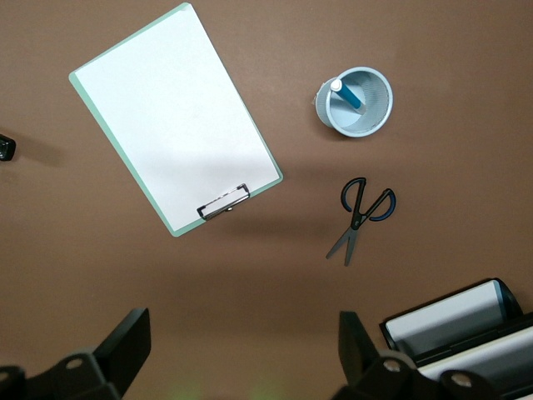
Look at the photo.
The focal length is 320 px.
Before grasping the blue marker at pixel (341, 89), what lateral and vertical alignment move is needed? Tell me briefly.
10.9 centimeters to the right and 17.5 centimeters up, then it's aligned.
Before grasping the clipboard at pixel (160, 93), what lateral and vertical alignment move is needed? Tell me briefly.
Approximately 15.7 centimeters to the left and 18.9 centimeters up.
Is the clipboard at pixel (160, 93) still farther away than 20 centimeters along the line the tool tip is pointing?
yes
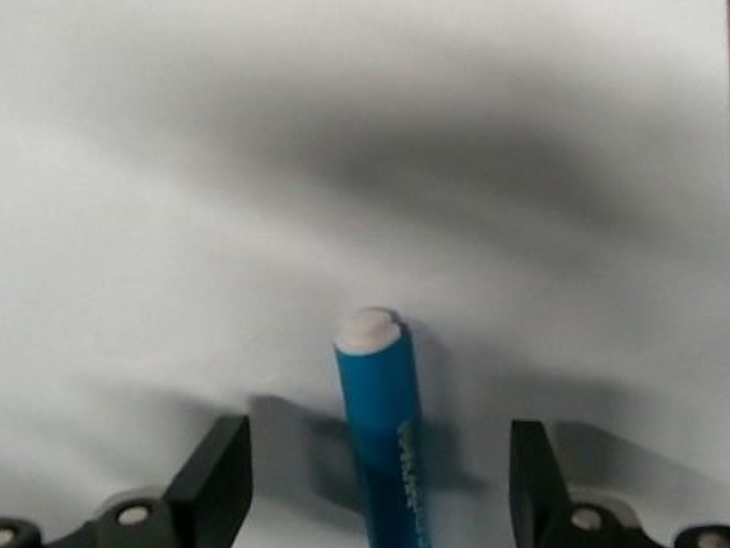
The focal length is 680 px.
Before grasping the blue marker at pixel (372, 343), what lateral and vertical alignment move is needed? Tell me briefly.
0.2 centimeters to the left and 3.0 centimeters up, then it's aligned.
